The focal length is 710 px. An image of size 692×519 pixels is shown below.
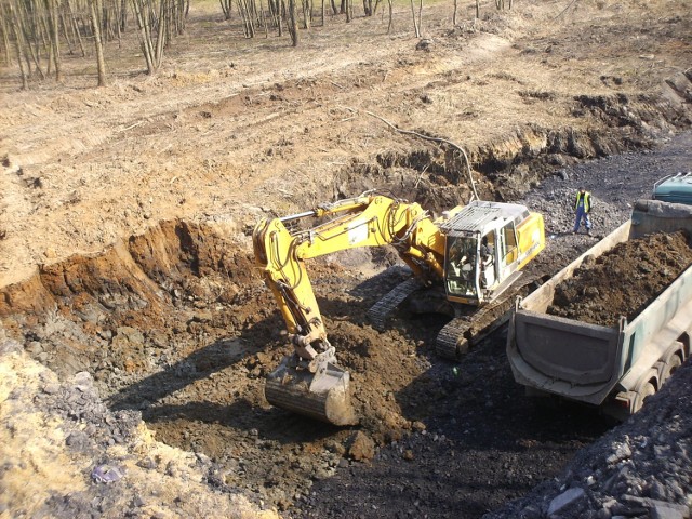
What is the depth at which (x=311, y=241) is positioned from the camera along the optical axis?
949 cm

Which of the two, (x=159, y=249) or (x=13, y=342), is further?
(x=159, y=249)

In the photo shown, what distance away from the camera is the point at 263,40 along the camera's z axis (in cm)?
3372

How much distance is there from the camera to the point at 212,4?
47625mm

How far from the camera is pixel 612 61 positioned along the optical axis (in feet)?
85.7

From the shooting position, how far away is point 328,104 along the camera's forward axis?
21.2m

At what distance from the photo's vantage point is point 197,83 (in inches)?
958

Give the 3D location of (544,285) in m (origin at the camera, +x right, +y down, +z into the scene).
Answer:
(2.82, 0.38, 10.14)

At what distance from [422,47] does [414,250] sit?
1791 centimetres

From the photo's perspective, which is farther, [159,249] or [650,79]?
[650,79]

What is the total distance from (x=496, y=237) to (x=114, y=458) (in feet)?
21.7

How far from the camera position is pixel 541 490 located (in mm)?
7820

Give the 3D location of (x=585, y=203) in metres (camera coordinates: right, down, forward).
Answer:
(5.25, -1.22, 15.66)

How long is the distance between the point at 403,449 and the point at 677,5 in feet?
105

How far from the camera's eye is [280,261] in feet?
30.0

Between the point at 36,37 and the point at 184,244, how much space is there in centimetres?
1942

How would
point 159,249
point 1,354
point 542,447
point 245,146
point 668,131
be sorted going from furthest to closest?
point 668,131 → point 245,146 → point 159,249 → point 1,354 → point 542,447

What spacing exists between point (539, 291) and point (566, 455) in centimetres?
232

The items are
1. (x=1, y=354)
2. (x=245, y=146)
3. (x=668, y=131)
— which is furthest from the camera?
(x=668, y=131)

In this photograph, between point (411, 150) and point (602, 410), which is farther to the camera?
point (411, 150)

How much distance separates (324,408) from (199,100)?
49.8ft

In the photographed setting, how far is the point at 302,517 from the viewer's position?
8391 mm

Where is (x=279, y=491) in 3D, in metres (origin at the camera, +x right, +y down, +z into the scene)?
(-0.81, 2.84, 8.73)
